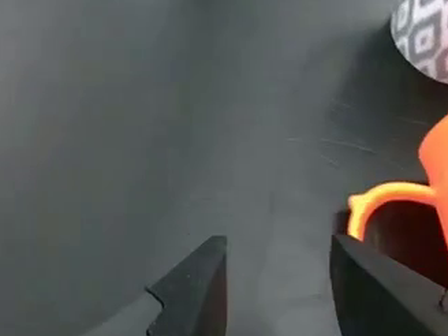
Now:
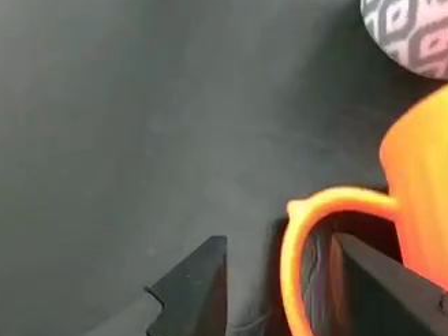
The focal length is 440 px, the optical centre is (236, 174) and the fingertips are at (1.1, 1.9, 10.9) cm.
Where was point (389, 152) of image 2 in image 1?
[428, 152]
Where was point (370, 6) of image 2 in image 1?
[401, 33]
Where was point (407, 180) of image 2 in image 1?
[446, 176]
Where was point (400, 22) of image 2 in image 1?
[428, 45]
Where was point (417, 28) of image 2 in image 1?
[442, 48]
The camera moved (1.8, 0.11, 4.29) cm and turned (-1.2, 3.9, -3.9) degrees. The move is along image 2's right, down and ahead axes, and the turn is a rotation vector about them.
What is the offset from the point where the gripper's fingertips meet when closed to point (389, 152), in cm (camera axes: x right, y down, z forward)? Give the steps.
In image 1: (428, 152)
Lens distortion: small
Corrected for the turn = (428, 152) rotated by (1.2, -3.9, 3.9) degrees = (395, 155)
Disparity in x = 395 − 389 = 6 px, too small to triangulate
Depth by eye ≈ 12.7 cm
Right of the camera = (x − centre x) × depth ÷ focal length = (389 − 236) × 12.7 ÷ 440 = 4.4 cm
Down from the camera = (y − centre y) × depth ÷ focal length = (152 − 174) × 12.7 ÷ 440 = -0.6 cm
Offset = (right, down, depth) − fingertips = (4.4, -0.6, 12.7) − (1.1, 1.9, 10.9) = (3.3, -2.5, 1.8) cm
Between the fingers? no
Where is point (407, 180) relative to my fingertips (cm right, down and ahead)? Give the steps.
In image 1: (446, 176)
Lens distortion: small
Corrected for the turn = (446, 176) rotated by (1.2, -3.9, 3.9) degrees = (410, 180)
Disparity in x = 410 − 407 = 3 px, too small to triangulate
Depth by eye ≈ 11.9 cm
Right of the camera = (x − centre x) × depth ÷ focal length = (407 − 236) × 11.9 ÷ 440 = 4.6 cm
Down from the camera = (y − centre y) × depth ÷ focal length = (180 − 174) × 11.9 ÷ 440 = 0.2 cm
Offset = (right, down, depth) − fingertips = (4.6, 0.2, 11.9) − (1.1, 1.9, 10.9) = (3.5, -1.7, 1.0) cm
Between the fingers? no
